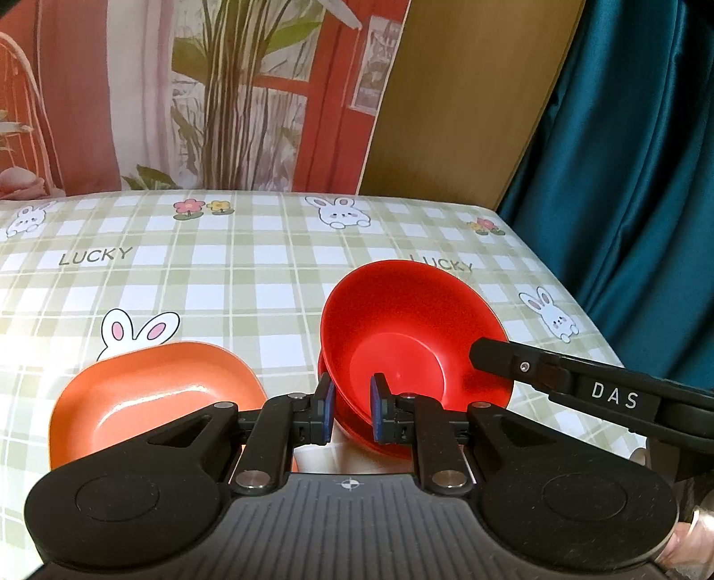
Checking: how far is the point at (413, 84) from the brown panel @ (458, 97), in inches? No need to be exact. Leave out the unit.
3
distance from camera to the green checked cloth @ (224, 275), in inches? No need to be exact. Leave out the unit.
11
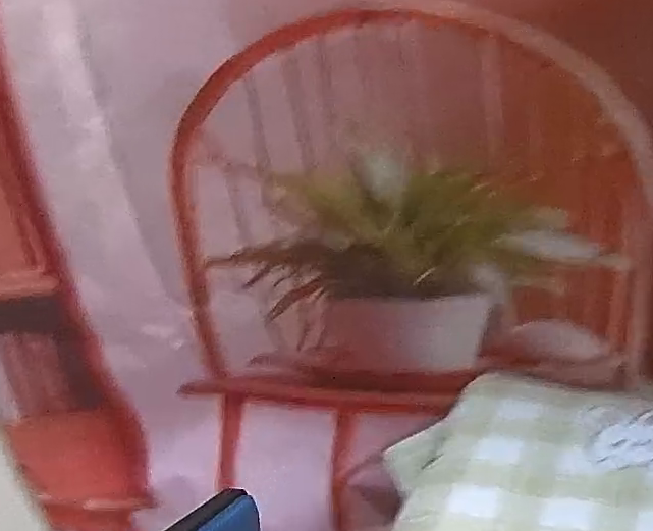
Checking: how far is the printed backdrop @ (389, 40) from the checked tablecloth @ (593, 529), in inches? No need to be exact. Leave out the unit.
14
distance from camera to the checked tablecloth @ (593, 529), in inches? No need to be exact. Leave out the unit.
17
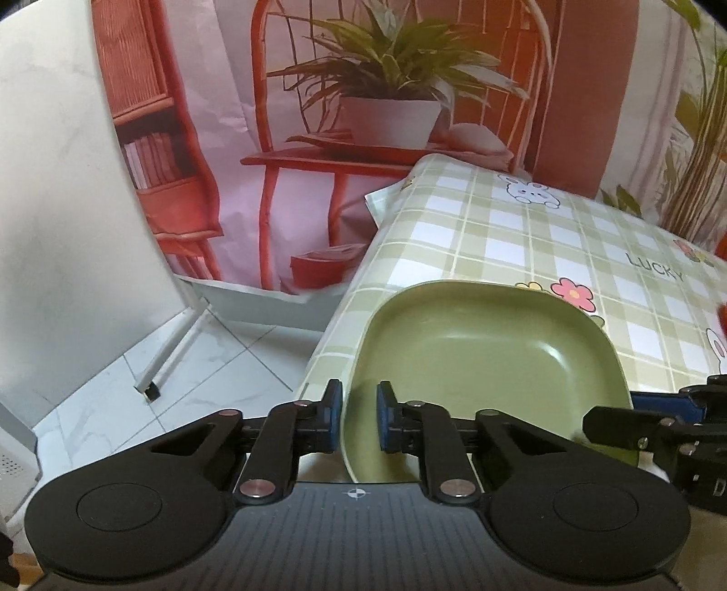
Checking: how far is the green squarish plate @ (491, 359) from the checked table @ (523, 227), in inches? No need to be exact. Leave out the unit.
7
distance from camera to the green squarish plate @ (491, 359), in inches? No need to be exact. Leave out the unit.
7
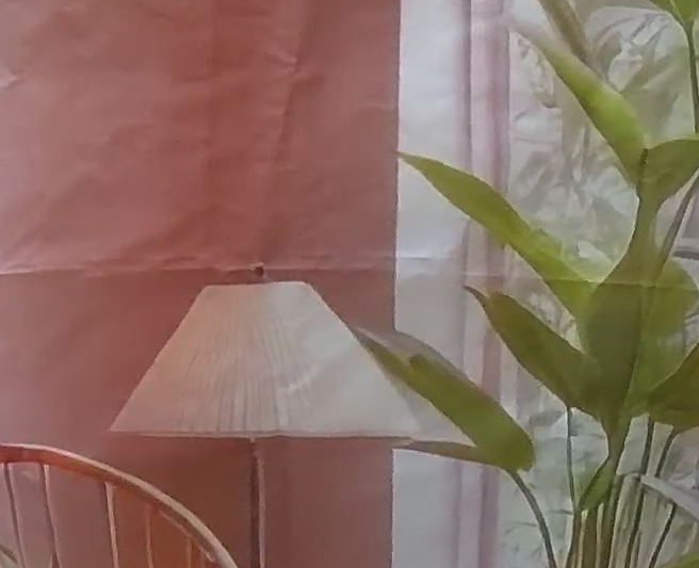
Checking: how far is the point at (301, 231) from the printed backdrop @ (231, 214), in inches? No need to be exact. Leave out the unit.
2
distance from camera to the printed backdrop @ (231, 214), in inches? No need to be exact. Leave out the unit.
24
